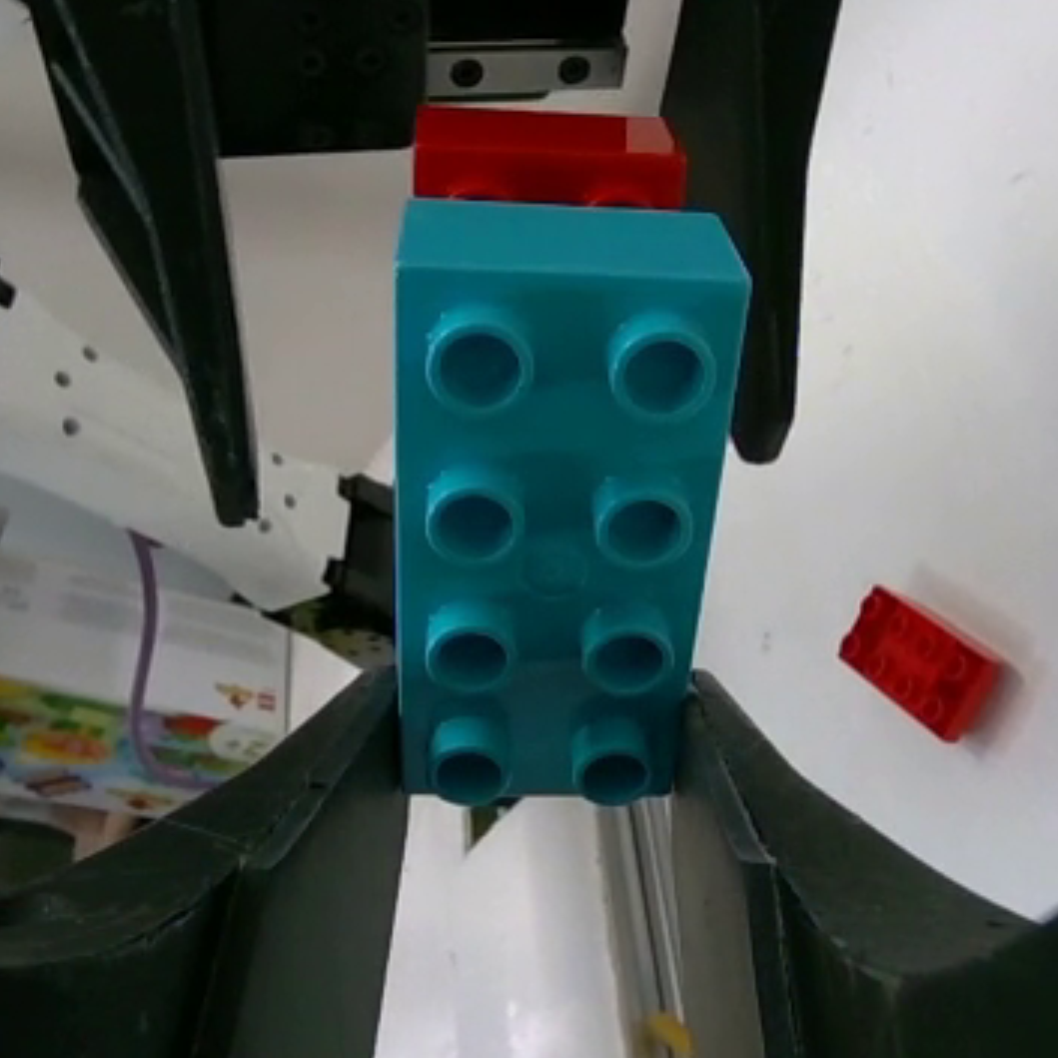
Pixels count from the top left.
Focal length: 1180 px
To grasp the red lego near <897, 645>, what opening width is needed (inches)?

1.2in

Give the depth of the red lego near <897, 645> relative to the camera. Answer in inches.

16.4in

